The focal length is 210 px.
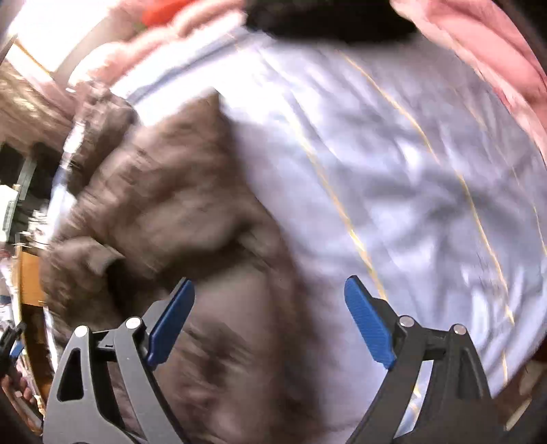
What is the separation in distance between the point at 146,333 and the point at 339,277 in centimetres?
15.5

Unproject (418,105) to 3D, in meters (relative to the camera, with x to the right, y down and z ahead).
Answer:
(0.202, -0.161, 0.200)

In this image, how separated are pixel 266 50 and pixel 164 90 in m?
0.26

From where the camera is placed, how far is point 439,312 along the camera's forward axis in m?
0.13

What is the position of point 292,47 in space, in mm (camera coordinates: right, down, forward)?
(43, -354, 312)

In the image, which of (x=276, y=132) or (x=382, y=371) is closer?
(x=382, y=371)

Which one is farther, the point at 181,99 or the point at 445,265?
the point at 181,99

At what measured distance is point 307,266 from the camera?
0.606 ft

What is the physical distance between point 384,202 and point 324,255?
7.8cm

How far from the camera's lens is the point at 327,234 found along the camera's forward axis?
189mm

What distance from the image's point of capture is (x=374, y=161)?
19.5 cm

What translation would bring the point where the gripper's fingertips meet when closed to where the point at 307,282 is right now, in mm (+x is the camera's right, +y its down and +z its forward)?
(31, 16, 51)

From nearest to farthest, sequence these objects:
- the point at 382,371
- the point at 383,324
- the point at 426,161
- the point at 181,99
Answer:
the point at 383,324 < the point at 382,371 < the point at 426,161 < the point at 181,99

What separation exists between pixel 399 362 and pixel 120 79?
1275 millimetres

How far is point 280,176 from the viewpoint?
220 mm

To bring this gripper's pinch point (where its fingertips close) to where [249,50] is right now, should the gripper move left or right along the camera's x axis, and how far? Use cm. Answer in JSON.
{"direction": "left", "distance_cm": 4.9}

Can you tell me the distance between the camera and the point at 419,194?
17.1 centimetres

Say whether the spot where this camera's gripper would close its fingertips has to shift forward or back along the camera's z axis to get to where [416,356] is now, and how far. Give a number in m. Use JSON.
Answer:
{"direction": "back", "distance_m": 0.082}

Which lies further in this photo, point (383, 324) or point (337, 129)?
point (337, 129)

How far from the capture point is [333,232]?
0.19 meters

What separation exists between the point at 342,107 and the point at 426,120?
0.12m

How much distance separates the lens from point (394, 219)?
17.3 centimetres

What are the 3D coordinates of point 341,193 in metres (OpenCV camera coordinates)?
(0.069, -0.029, 0.196)

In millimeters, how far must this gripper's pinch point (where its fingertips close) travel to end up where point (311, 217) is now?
88

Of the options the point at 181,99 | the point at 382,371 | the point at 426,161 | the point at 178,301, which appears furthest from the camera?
the point at 181,99

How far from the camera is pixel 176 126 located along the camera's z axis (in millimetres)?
199

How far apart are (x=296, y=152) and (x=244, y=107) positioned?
12.4 centimetres
